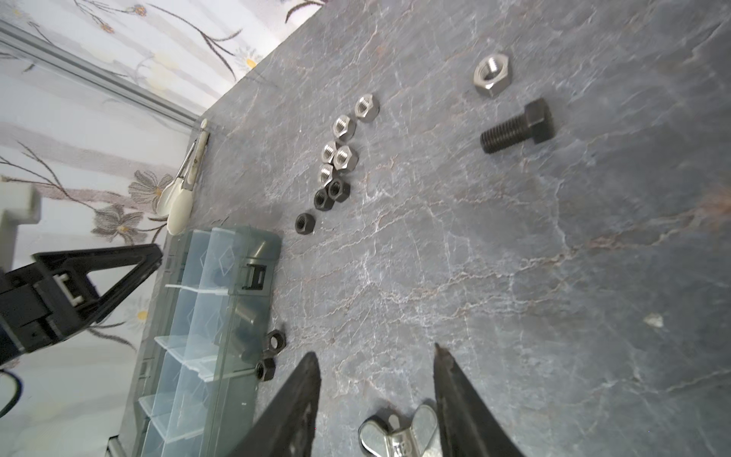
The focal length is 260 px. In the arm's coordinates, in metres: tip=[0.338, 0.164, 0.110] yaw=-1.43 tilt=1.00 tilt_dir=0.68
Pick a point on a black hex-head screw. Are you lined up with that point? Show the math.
Black hex-head screw: at (531, 124)
Spot straight below the gripper: (469, 343)
Gap right in the image ≈ 0.061 m
Gap up in the image ≈ 0.114 m
Image right, in the arm's axes = (cos(yaw), sin(yaw)) = (cos(-1.43), sin(-1.43)) = (0.140, -0.990)
Image up, in the arm's axes = (-sin(yaw), cos(yaw)) = (0.990, 0.140)
Move = gap right · image right + gap up · image up = 0.061 · (0.140, -0.990) + 0.114 · (0.990, 0.140) = (0.121, -0.044) m
New position = tip + move = (0.338, 0.164) + (0.121, -0.044) = (0.459, 0.120) m
Distance to move = √(0.121² + (-0.044)²) = 0.129 m
Lined up (within 0.02 m)? 0.129 ≥ 0.02, so no
